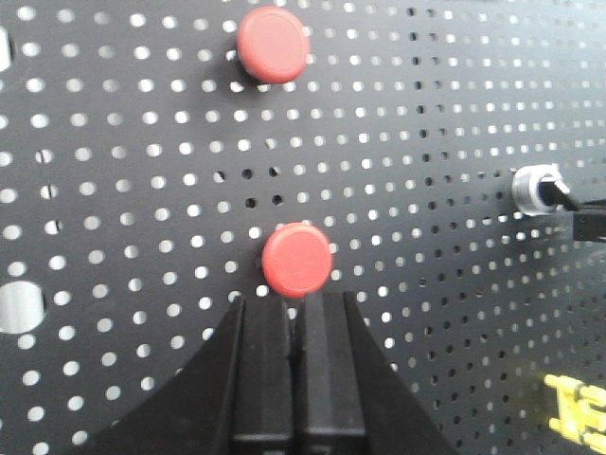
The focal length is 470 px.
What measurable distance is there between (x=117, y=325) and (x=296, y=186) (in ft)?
0.380

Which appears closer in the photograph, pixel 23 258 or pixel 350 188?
pixel 23 258

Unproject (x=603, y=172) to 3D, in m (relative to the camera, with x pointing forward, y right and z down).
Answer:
(0.400, 0.266, -0.030)

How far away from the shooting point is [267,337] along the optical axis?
0.320 feet

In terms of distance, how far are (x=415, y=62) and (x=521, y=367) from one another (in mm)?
234

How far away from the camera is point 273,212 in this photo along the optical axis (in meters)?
0.255

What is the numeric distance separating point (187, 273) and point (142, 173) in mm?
53

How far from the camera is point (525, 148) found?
0.348 meters

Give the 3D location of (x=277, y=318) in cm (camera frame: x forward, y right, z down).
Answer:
(10.4, -0.3, 2.5)

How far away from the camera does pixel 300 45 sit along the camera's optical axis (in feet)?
0.783

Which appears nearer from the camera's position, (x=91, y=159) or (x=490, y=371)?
(x=91, y=159)

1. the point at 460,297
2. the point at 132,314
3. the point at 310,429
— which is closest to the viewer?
the point at 310,429

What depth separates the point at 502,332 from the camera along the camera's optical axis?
13.31 inches

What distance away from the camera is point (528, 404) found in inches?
13.67

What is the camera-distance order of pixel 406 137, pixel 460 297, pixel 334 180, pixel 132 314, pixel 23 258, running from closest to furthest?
pixel 23 258 → pixel 132 314 → pixel 334 180 → pixel 406 137 → pixel 460 297

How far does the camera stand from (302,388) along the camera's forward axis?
0.270 feet

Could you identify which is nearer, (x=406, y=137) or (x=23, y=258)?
(x=23, y=258)

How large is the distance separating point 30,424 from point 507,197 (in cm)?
31.7

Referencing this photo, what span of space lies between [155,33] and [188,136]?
0.170 ft

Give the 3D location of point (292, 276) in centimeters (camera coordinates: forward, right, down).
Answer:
(24.0, 0.0, 3.5)

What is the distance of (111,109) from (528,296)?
31.5 centimetres

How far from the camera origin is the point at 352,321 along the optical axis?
0.329 ft

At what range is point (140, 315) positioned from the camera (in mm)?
225
